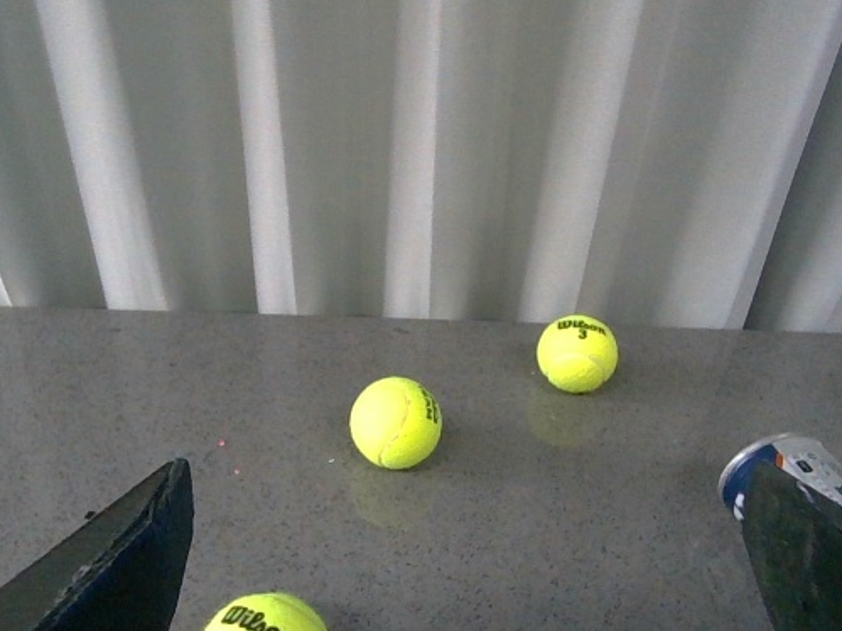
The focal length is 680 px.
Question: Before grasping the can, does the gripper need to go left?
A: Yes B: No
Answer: B

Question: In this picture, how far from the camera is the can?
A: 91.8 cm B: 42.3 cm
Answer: B

